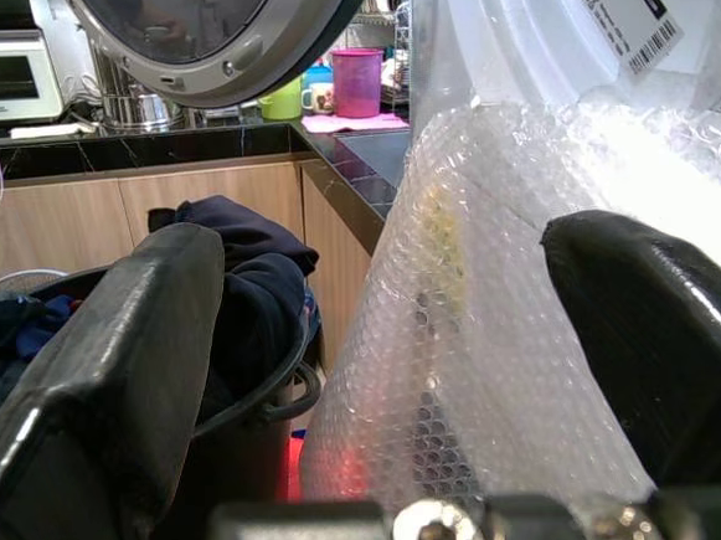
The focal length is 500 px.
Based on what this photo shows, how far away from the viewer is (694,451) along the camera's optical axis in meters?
0.07

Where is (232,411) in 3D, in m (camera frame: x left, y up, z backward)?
(0.075, -0.083, -0.295)

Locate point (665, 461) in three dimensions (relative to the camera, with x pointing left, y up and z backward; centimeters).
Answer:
(-4.2, -2.6, -6.9)

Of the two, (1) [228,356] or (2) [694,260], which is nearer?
(2) [694,260]

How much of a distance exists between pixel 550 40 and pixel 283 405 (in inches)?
10.00

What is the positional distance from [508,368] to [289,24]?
8.56 inches

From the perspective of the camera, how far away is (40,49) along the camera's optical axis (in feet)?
3.09

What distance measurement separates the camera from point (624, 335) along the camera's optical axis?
2.98 inches

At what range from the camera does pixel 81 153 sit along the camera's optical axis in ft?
3.12

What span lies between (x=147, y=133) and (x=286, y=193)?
0.30 metres

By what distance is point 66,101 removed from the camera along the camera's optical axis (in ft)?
3.30

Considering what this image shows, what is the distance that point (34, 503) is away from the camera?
0.173 ft

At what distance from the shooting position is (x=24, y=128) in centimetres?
97.3

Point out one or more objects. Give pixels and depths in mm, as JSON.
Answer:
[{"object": "bubble wrap", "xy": [478, 343], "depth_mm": 239}]

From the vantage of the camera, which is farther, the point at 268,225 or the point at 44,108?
the point at 44,108

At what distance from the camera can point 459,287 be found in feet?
0.81

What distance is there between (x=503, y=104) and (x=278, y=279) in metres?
0.20

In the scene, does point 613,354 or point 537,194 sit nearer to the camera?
point 613,354
